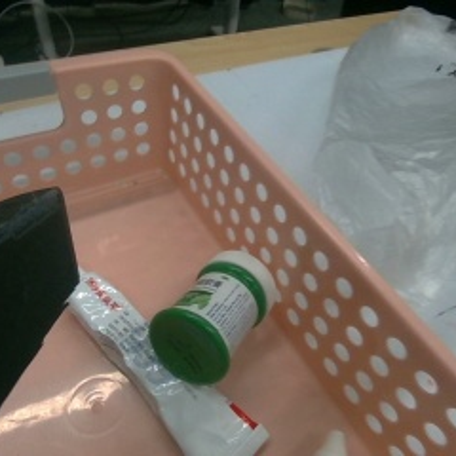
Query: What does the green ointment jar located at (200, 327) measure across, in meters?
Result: 0.032 meters
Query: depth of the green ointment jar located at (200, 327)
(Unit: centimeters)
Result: 16.7 centimeters
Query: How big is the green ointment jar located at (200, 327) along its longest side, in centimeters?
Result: 6.3 centimeters
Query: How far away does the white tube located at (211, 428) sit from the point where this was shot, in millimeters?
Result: 179 millimeters
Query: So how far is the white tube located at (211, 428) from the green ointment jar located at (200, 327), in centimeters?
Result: 4.8 centimeters
